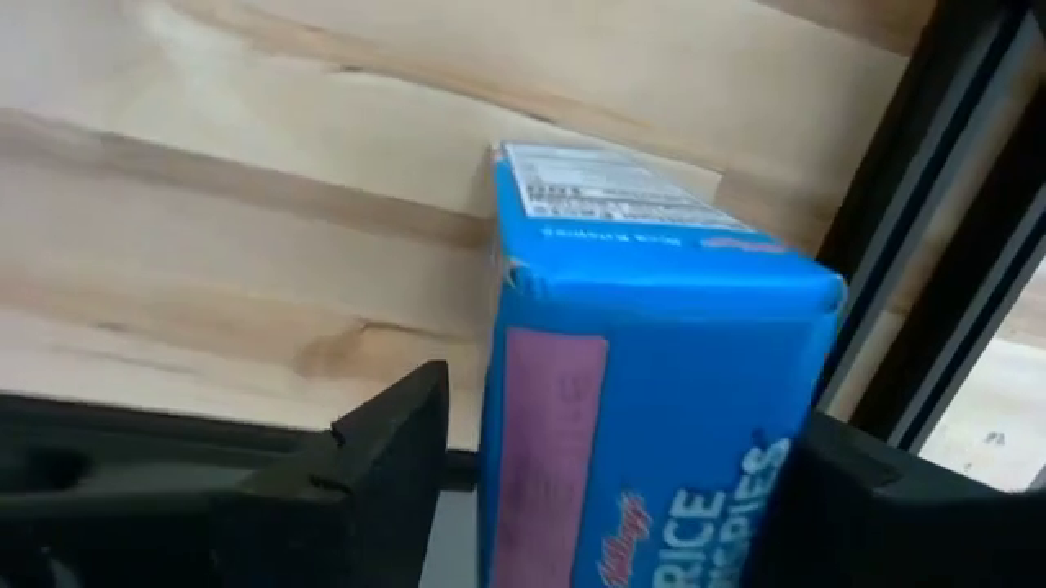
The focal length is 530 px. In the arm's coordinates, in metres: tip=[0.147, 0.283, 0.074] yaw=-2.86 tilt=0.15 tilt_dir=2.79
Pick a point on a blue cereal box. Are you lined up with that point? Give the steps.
Blue cereal box: pixel (654, 392)
Going straight down, the gripper lands at: (583, 384)
Gap right in the image ≈ -0.001 m
Gap up in the image ≈ 0.026 m
Image right, in the arm's axes = (cos(yaw), sin(yaw)) = (cos(-2.86), sin(-2.86)) = (-0.961, -0.278)
Image up, in the arm's axes = (-sin(yaw), cos(yaw)) = (0.278, -0.961)
Move = gap right × image right + gap up × image up = -0.001 × (-0.961, -0.278) + 0.026 × (0.278, -0.961) = (0.008, -0.025) m
Target = tip + move = (0.147, 0.283) + (0.008, -0.025) = (0.155, 0.258) m
Length of the move = √(0.008² + (-0.025)²) = 0.026 m
Lined up (within 0.02 m)? 0.026 ≥ 0.02, so no
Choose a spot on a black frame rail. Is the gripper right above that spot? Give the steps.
Black frame rail: pixel (965, 245)
Going straight down, the gripper lands at: (583, 384)
Gap right in the image ≈ 0.168 m
Gap up in the image ≈ -0.006 m, after correcting for the viewing angle (in raw pixels, the point is above the landing spot)
Image right, in the arm's axes = (cos(yaw), sin(yaw)) = (cos(-2.86), sin(-2.86)) = (-0.961, -0.278)
Image up, in the arm's axes = (-sin(yaw), cos(yaw)) = (0.278, -0.961)
Move = gap right × image right + gap up × image up = 0.168 × (-0.961, -0.278) + (-0.006) × (0.278, -0.961) = (-0.163, -0.041) m
Target = tip + move = (0.147, 0.283) + (-0.163, -0.041) = (-0.016, 0.242) m
Length of the move = √((-0.163)² + (-0.041)²) = 0.168 m
Lined up (within 0.02 m)? 0.168 ≥ 0.02, so no
